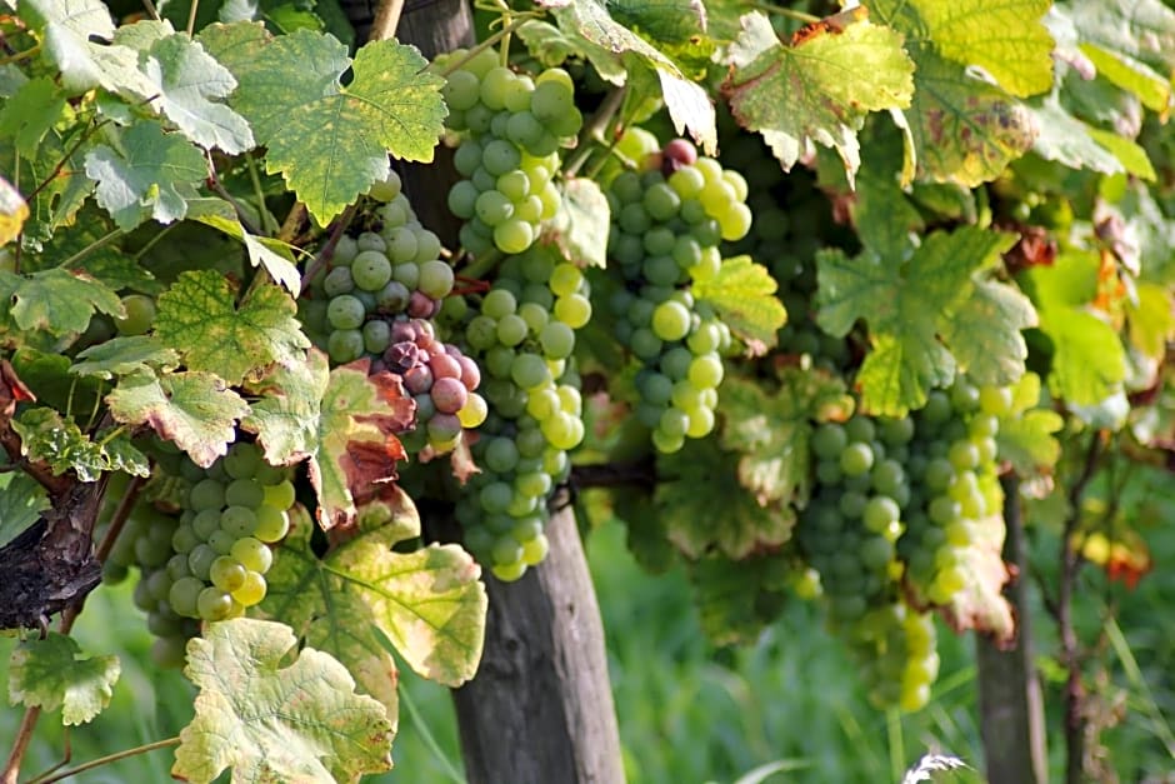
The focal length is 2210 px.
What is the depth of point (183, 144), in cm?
83.1
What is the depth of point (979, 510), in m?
1.237
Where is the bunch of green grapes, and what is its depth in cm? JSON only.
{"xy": [524, 407], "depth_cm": 103.4}
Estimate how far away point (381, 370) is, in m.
0.935
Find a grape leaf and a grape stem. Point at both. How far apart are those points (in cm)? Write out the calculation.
Grape leaf: pixel (328, 110), depth ≈ 88.4 cm
Grape stem: pixel (489, 41), depth ≈ 95.9 cm
Gap across the image ≈ 7.3 cm
Depth gap = 95.9 − 88.4 = 7.5 cm
Straight-line distance = √(gap across the image² + depth gap²) = √(7.3² + 7.5²) = 10.5 cm
